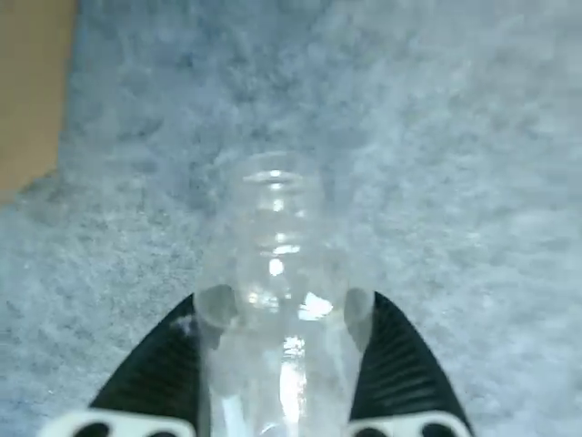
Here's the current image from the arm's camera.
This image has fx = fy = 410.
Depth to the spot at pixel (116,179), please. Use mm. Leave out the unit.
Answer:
141
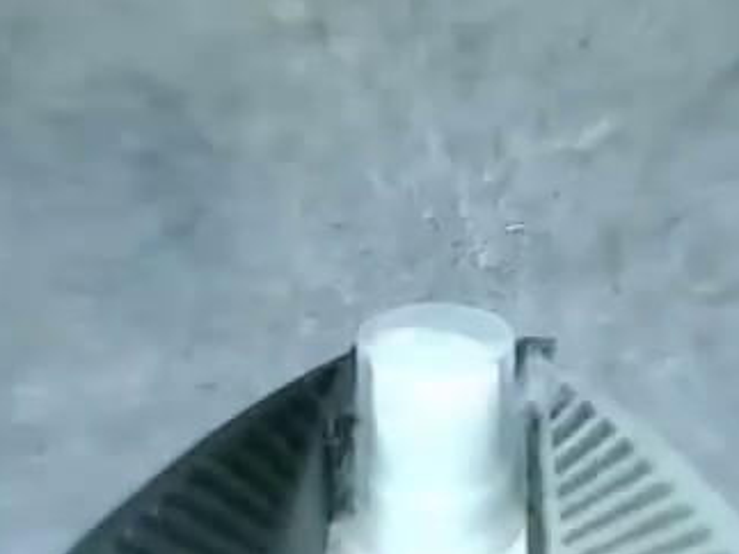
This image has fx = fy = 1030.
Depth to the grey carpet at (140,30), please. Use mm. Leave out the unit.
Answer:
210
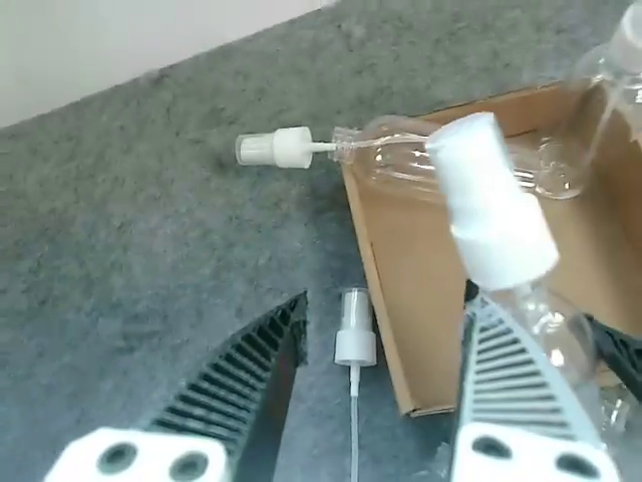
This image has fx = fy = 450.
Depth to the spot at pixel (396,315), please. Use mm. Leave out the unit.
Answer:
259
